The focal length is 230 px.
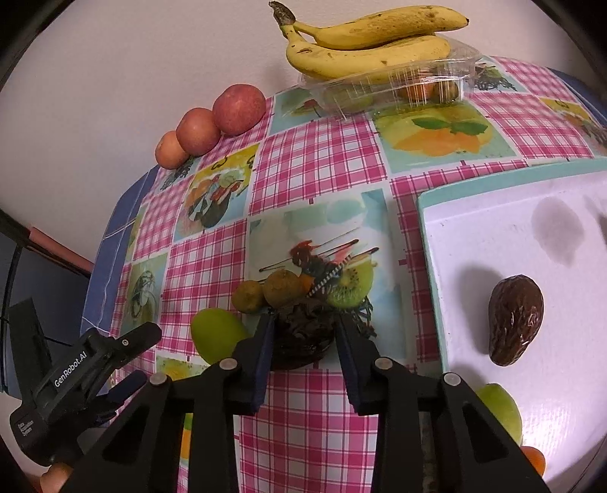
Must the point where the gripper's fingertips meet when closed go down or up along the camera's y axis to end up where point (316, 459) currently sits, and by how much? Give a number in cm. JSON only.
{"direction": "down", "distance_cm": 9.2}

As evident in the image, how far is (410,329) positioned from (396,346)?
13 millimetres

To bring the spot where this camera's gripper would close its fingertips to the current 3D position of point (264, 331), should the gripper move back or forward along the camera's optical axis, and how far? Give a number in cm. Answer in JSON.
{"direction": "back", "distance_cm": 3.0}

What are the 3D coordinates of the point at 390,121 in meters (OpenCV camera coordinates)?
(0.084, -0.132, 0.181)

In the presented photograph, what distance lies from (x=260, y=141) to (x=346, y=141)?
0.122 m

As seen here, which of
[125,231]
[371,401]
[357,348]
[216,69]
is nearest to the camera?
[371,401]

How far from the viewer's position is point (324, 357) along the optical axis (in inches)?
5.38

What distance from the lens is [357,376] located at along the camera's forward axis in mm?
72

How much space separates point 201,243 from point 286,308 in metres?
0.148

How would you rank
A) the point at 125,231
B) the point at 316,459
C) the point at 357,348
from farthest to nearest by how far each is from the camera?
1. the point at 125,231
2. the point at 316,459
3. the point at 357,348

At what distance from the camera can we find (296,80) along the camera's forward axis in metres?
0.292

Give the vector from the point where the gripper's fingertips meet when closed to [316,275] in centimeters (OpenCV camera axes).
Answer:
(0.8, -2.6, 3.1)

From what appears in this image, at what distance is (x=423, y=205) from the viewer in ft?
0.386

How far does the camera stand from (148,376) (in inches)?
7.87

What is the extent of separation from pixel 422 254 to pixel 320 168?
11.2 centimetres

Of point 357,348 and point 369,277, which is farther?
point 369,277

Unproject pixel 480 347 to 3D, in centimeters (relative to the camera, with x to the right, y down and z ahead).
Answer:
(9.8, 4.8, 9.4)

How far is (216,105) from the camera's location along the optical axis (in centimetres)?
26.0

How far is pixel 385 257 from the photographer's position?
143mm

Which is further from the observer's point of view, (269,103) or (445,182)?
(269,103)

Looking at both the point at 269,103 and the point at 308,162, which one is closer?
the point at 308,162

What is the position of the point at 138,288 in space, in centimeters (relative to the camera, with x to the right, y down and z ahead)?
(-23.2, 4.0, 26.9)

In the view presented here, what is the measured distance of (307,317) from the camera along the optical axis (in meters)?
0.123

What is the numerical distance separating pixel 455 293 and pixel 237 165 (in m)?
0.255

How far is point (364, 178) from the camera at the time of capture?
0.544 feet

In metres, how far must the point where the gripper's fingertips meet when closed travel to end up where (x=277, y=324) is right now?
0.017

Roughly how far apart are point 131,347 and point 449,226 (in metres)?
0.228
